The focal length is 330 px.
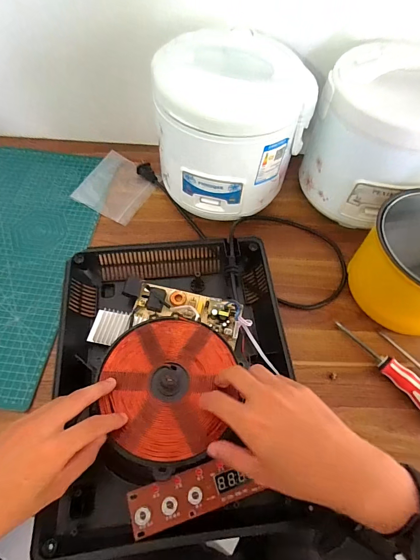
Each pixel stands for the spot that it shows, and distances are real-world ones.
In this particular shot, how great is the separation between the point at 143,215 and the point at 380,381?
0.432 metres

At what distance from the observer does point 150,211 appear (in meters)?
0.565

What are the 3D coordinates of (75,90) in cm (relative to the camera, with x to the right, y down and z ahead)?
(-25.1, -35.2, 61.3)

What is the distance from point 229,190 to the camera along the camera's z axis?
46.9 cm

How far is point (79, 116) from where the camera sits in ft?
2.081

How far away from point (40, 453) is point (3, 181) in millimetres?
507

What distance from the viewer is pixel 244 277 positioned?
489 millimetres

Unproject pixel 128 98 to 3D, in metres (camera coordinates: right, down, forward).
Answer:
(-0.154, -0.340, 0.620)

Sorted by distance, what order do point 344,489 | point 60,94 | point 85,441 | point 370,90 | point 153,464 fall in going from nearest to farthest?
point 344,489, point 85,441, point 153,464, point 370,90, point 60,94

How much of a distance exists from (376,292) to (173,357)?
288 mm

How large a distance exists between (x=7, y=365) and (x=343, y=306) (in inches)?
18.44

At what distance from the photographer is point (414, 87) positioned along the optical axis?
1.357ft

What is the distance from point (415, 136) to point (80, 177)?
0.525 meters

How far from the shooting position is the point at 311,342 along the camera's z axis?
45.9 cm

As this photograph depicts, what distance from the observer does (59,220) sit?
544 mm

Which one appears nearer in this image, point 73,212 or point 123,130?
point 73,212

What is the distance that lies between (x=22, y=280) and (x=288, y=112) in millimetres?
436

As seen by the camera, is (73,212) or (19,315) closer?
(19,315)

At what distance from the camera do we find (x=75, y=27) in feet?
1.859

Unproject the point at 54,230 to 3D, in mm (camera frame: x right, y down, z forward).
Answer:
(-252, -81, 534)

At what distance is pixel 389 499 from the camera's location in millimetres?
231

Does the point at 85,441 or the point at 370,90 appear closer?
the point at 85,441

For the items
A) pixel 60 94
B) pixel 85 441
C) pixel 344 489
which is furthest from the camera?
pixel 60 94
